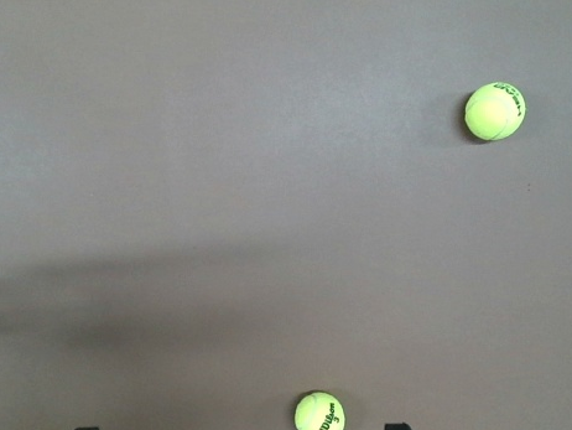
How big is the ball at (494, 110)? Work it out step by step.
Actual size: about 6.6 cm
Edges: (475, 91), (514, 131)
Size in the image = sqrt((514 - 475)^2 + (131 - 91)^2) = 56 px
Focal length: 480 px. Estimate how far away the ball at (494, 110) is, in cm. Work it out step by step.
Depth = focal length * actual size / size in the image = 480 * 6.6 / 56 = 56.6 cm
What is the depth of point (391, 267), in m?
0.65
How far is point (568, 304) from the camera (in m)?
0.66
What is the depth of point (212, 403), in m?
0.69
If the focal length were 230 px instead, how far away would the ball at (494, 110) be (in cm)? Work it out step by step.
Depth = focal length * actual size / size in the image = 230 * 6.6 / 56 = 27.1 cm
